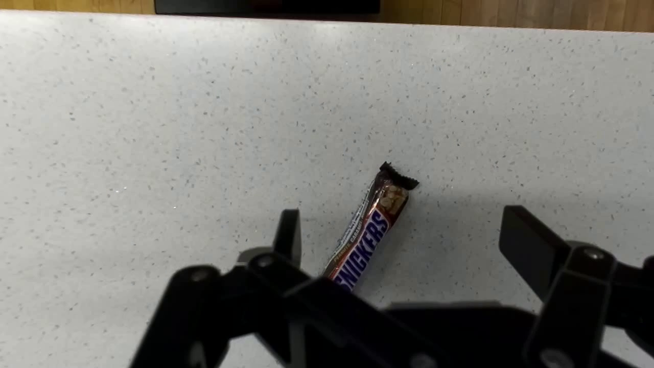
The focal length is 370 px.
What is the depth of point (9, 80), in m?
0.282
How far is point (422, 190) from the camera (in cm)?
32.0
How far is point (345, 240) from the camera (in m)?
0.317
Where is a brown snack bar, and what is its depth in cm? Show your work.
Location: (365, 240)
Opposite edges: (352, 217), (383, 236)
Size in the image = sqrt((383 - 352)**2 + (236 - 217)**2) = 36 px
Actual size ~ 3.1 cm
Distance from the camera = focal length * actual size / size in the image = 370 * 3.1 / 36 = 31.9 cm
